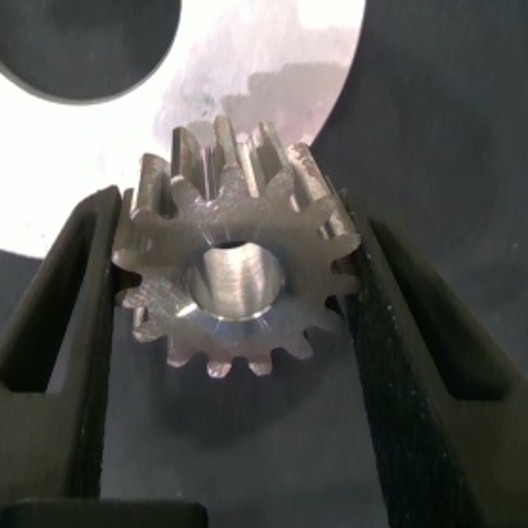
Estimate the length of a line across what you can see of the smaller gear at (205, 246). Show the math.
Physical size ≈ 3.9 cm
Endpoints: (116, 243), (350, 253)
Size in the image = √((350 − 116)² + (253 − 243)²) = 234 px
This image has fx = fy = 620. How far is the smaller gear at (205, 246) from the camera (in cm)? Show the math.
Depth = focal length × physical size / size in the image = 620 × 3.9 / 234 = 10.3 cm
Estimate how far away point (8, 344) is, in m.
0.083
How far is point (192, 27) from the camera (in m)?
0.149
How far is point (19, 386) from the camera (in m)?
0.081
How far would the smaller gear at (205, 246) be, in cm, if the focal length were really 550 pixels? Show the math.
Depth = focal length × physical size / size in the image = 550 × 3.9 / 234 = 9.2 cm
